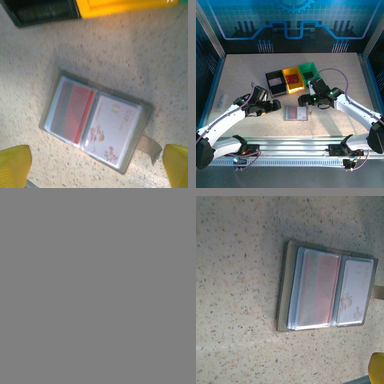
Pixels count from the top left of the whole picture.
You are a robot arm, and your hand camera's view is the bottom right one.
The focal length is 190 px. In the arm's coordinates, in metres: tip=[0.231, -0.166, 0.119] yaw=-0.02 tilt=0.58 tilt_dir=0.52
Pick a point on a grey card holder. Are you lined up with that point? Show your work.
Grey card holder: pixel (284, 286)
Going straight down, the gripper lands at: (223, 309)
Gap right in the picture: about 0.066 m
Gap up in the picture: about 0.020 m
Picture right, in the arm's axes = (cos(yaw), sin(yaw)) = (cos(-0.02), sin(-0.02)) = (1.000, -0.020)
Picture up, in the arm's axes = (-sin(yaw), cos(yaw)) = (0.020, 1.000)
Move = gap right * picture right + gap up * picture up = 0.066 * (1.000, -0.020) + 0.020 * (0.020, 1.000) = (0.066, 0.019) m
New position = tip + move = (0.231, -0.166) + (0.066, 0.019) = (0.297, -0.147) m
Distance to move = sqrt(0.066^2 + 0.019^2) = 0.069 m
Lined up (within 0.02 m)? 0.069 >= 0.02, so no
